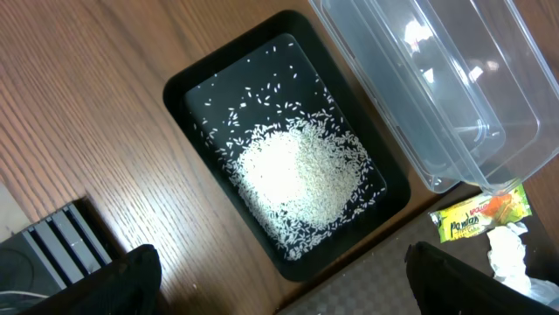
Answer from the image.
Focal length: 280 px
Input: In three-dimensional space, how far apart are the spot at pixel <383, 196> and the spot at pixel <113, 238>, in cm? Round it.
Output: 34 centimeters.
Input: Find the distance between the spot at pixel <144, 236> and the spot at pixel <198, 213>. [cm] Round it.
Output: 7 centimeters.
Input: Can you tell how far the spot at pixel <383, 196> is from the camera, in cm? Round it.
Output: 38 centimeters.
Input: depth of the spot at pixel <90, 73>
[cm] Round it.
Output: 32 centimeters.
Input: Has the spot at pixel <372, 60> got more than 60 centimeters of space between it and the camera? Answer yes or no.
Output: No.
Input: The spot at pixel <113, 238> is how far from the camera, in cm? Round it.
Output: 33 centimeters.
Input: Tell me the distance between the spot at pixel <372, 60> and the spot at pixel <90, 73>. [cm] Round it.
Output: 33 centimeters.
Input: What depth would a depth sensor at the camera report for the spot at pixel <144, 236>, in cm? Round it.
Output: 33 centimeters.
